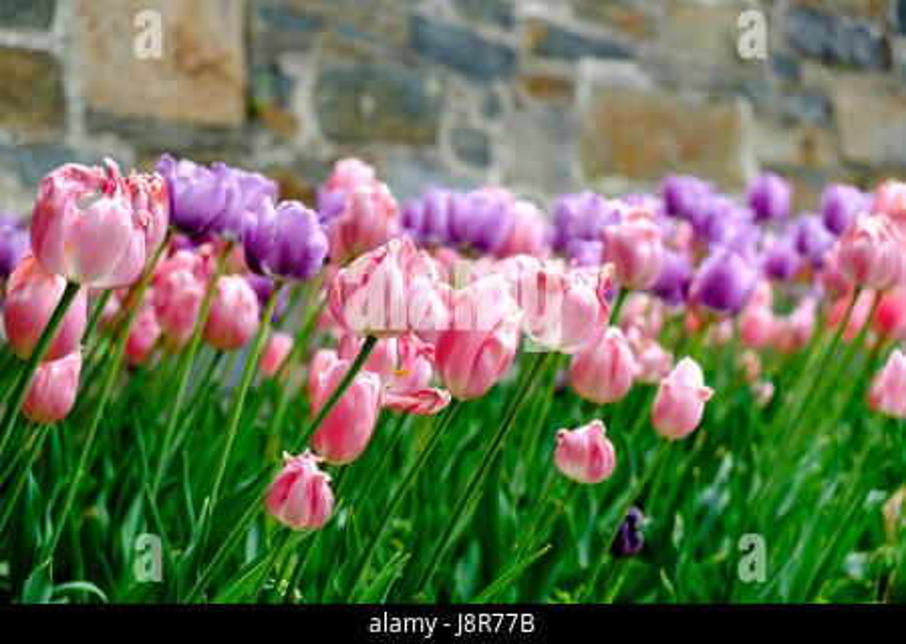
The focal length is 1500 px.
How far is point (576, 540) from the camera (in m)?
1.103
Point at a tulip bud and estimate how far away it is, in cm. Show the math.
Position in the image: (347, 415)
Opposite edges: (337, 463), (351, 365)
Size in pixels = sqrt((351 - 337)^2 + (463 - 365)^2) = 99 px
Physical size: about 5.2 cm
Depth = focal length * physical size / size in pixels = 1500 * 5.2 / 99 = 78.8 cm
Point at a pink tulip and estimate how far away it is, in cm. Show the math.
Position in the image: (95, 226)
Opposite edges: (33, 222), (160, 228)
Size in pixels = sqrt((160 - 33)^2 + (228 - 222)^2) = 127 px
Physical size: about 6.2 cm
Depth = focal length * physical size / size in pixels = 1500 * 6.2 / 127 = 73.2 cm
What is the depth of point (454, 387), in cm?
77.6
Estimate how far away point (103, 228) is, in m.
0.727
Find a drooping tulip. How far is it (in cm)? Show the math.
Position in the image: (478, 339)
Opposite edges: (458, 397), (500, 276)
Size in pixels = sqrt((500 - 458)^2 + (397 - 276)^2) = 128 px
Physical size: about 6.6 cm
Depth = focal length * physical size / size in pixels = 1500 * 6.6 / 128 = 77.3 cm
